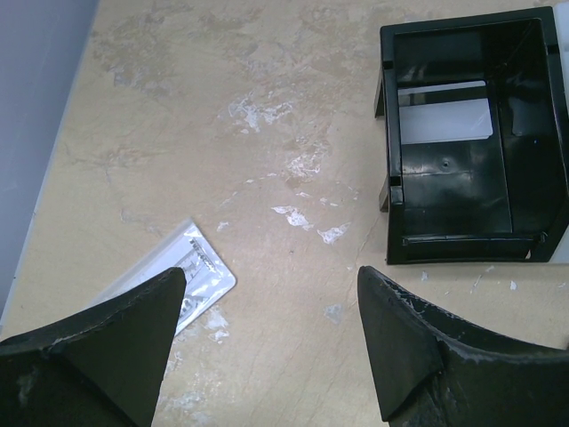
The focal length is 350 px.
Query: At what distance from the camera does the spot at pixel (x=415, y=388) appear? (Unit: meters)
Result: 0.083 meters
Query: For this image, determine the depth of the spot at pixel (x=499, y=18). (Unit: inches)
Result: 9.8 inches
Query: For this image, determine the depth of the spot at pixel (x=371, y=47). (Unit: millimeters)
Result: 346 millimeters
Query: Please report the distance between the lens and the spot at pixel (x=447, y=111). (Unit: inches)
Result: 12.5 inches
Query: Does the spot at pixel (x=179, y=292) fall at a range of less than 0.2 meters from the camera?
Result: yes
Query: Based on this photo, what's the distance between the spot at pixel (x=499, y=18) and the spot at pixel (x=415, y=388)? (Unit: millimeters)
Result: 279 millimeters
